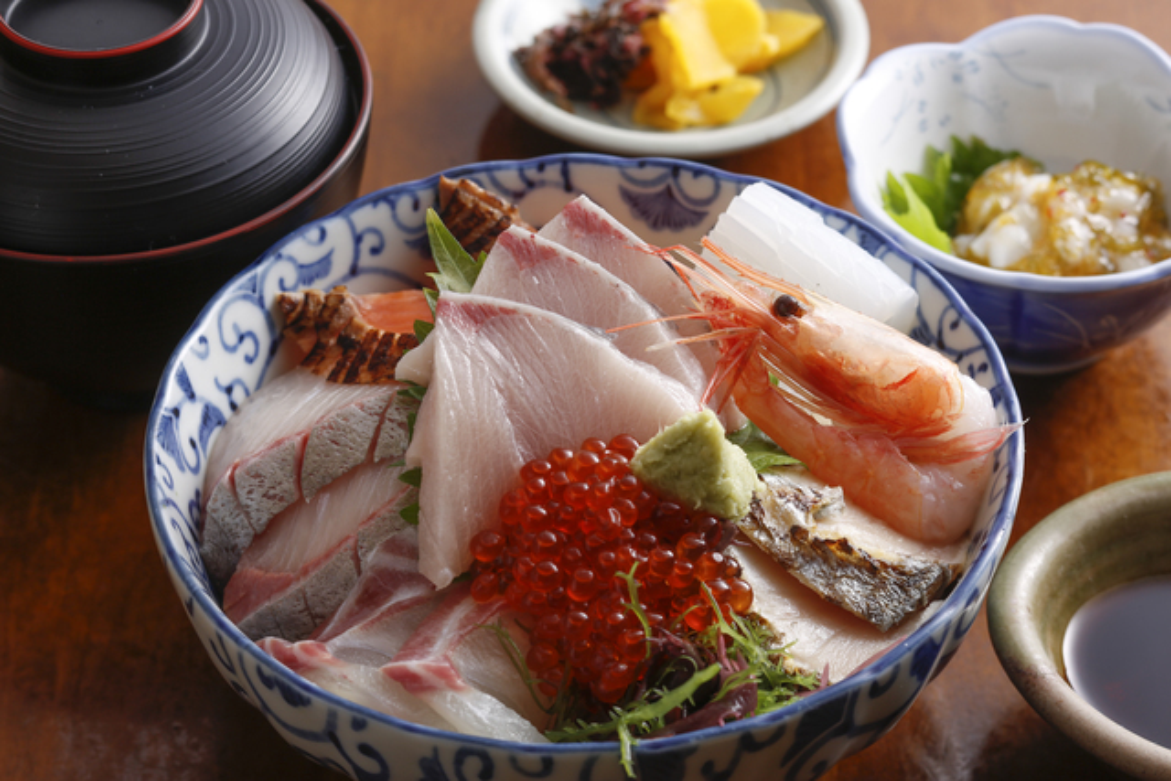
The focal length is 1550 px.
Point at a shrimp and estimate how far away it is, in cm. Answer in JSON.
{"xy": [848, 397], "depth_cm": 33.9}
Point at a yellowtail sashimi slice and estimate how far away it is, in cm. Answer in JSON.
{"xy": [516, 410], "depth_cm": 31.5}
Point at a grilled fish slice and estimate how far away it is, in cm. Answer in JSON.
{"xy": [846, 551], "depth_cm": 30.2}
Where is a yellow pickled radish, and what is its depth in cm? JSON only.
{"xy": [714, 103], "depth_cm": 47.7}
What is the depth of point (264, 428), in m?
0.33
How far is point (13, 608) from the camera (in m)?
0.35
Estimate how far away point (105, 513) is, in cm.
37.3
